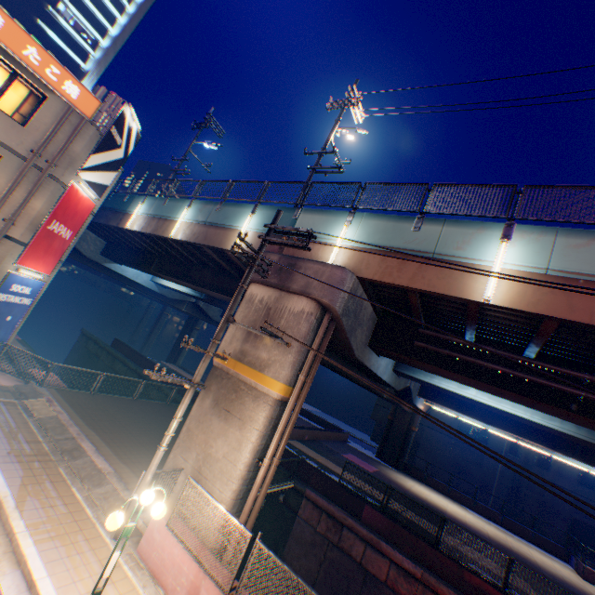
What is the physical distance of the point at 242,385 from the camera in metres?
9.73

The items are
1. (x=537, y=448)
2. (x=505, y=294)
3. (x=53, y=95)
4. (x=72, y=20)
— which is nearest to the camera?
(x=505, y=294)

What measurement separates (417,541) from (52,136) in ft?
75.9

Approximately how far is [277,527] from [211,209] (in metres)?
17.4

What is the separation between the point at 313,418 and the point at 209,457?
3301 centimetres

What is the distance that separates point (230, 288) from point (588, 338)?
50.7 ft

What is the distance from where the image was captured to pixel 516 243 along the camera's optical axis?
8.29m

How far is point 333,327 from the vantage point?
1022cm

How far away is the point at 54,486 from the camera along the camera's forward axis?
27.3 ft

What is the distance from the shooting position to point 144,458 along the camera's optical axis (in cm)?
1155

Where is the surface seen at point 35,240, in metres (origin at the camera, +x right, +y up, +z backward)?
(-11.34, 2.48, -12.89)

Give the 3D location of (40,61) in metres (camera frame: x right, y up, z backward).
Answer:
(-9.79, 8.97, -11.33)

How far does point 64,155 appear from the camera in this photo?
12.6 m

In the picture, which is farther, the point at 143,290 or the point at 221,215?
the point at 143,290

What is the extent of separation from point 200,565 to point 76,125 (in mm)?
16306

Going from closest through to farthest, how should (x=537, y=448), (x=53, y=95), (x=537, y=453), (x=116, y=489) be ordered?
(x=116, y=489) < (x=53, y=95) < (x=537, y=448) < (x=537, y=453)

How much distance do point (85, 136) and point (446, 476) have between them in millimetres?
50009

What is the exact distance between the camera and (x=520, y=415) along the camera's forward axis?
1370 cm

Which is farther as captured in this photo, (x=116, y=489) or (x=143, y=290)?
(x=143, y=290)

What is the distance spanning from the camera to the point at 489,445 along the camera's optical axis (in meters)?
38.8

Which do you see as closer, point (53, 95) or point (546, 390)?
point (546, 390)

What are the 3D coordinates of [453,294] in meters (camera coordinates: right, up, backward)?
(4.47, 0.09, -8.55)

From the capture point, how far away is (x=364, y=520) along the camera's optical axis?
1451cm
